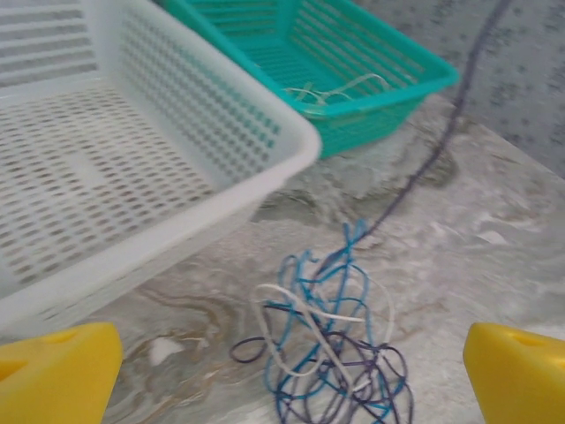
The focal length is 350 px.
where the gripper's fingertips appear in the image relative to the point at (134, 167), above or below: Below.
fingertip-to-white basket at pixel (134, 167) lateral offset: 15.4 cm left.
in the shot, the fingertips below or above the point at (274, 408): Above.
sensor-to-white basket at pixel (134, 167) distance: 33.9 cm.
